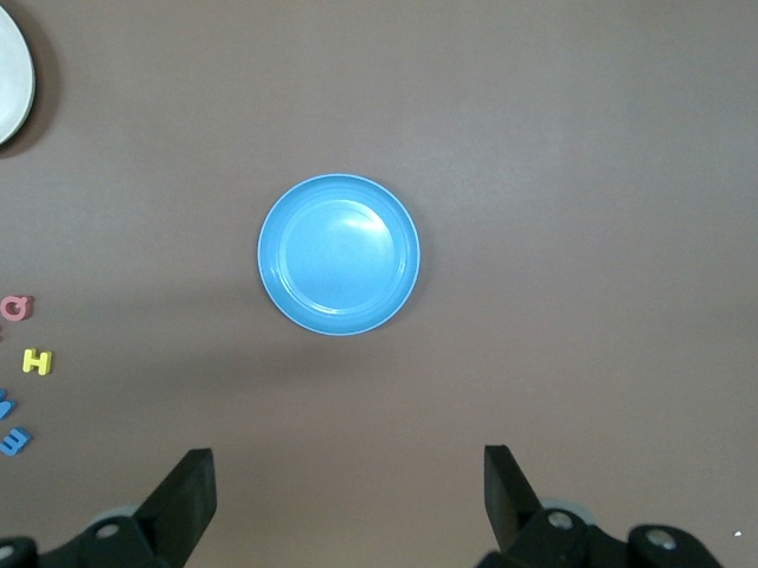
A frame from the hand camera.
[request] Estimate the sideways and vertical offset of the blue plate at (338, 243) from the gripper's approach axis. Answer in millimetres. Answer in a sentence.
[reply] Aligning the claw with the blue plate at (338, 243) in the gripper's own frame takes 39 millimetres left and 65 millimetres up.
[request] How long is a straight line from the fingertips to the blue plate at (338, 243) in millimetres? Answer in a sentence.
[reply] The gap between the jaw tips and the blue plate at (338, 243) is about 427 millimetres.
